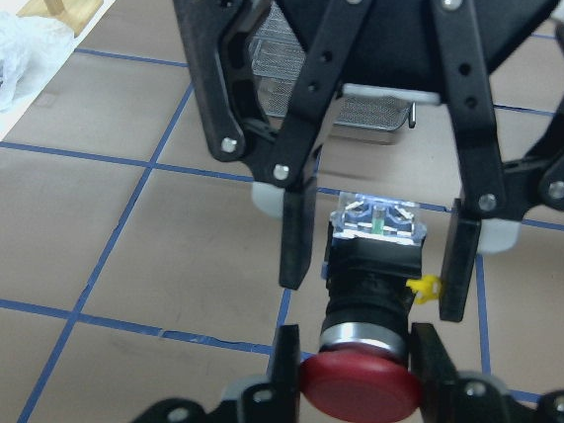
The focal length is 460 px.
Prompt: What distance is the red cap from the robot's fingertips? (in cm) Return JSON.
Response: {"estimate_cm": 3.2}

